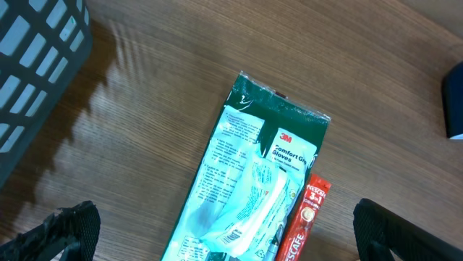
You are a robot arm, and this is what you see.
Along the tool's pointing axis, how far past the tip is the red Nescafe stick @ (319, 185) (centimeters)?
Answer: approximately 17.2 centimeters
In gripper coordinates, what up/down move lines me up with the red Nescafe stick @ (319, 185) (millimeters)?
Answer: down: 126 millimeters
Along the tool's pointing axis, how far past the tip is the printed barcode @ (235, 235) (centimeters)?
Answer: approximately 9.8 centimeters
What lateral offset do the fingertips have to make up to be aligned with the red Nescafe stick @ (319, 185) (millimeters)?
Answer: right: 114 millimeters
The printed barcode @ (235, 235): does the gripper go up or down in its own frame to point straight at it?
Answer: down
